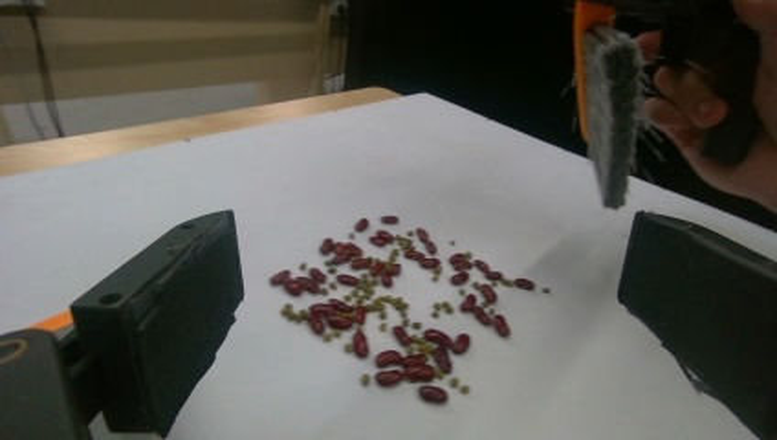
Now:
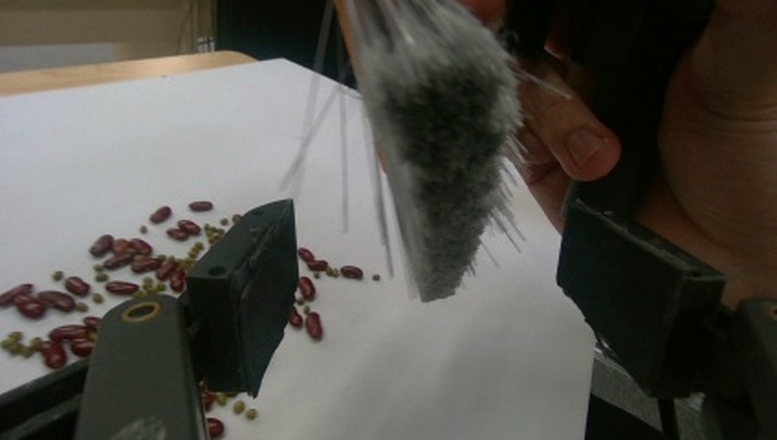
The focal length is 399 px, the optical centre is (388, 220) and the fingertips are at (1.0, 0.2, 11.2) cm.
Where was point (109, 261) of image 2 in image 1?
[334, 258]
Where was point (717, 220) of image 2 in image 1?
out of view
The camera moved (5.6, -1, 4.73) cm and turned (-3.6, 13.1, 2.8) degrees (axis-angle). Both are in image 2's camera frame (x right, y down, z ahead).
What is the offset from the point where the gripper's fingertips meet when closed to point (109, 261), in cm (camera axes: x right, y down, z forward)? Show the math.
Same point in image 1: (334, 258)
Lens distortion: small
Corrected for the turn = (334, 258) rotated by (3.6, -13.1, -2.8) degrees = (238, 239)
Disparity in x = 238 - 109 = 129 px
Pixels from centre = 238 - 388 = -150 px
Depth = (focal length * move right - pixels from centre * move ahead) / disparity = (399 * 5.6 - (-150) * 4.73) / 129 = (2234.4 - (-709.5)) / 129 = 2943.9 / 129 = 22.8 cm
Right of the camera: about -16.1 cm
Down from the camera: about 2.4 cm
Offset = (right, down, depth) - fingertips = (-16.1, 2.4, 22.8) - (1.0, 0.2, 11.2) = (-17.1, 2.2, 11.6) cm
If I closed now, would that point be between the fingertips? no
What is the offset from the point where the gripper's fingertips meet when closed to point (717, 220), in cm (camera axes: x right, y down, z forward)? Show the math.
Same point in image 1: out of view, so can't triangulate
Depth by eye: about 12.2 cm
Right of the camera = (x - centre x) * depth / focal length = (717 - 388) * 12.2 / 399 = 10.1 cm
Down from the camera = (y - centre y) * depth / focal length = (220 - 220) * 12.2 / 399 = 0.0 cm
Offset = (right, down, depth) - fingertips = (10.1, 0.0, 12.2) - (1.0, 0.2, 11.2) = (9.1, -0.2, 1.0) cm
If I closed now, would that point be between the fingertips? no
